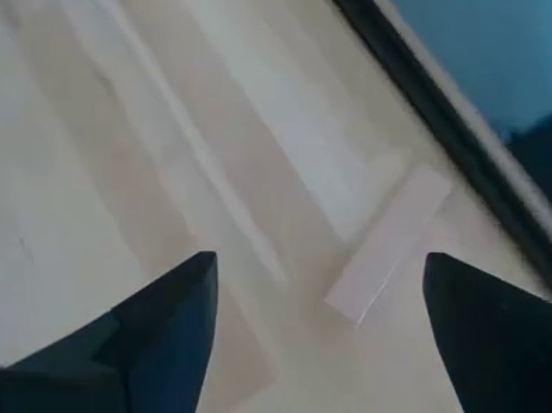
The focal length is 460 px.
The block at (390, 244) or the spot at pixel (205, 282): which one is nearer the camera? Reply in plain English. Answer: The spot at pixel (205, 282) is nearer.
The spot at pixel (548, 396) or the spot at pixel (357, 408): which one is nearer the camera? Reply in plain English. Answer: The spot at pixel (548, 396) is nearer.
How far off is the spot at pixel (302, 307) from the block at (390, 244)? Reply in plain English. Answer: The distance is about 81 millimeters.
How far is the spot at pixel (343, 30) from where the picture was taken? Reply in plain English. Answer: That's 368 millimeters.
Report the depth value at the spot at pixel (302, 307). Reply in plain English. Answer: Roughly 348 millimeters.
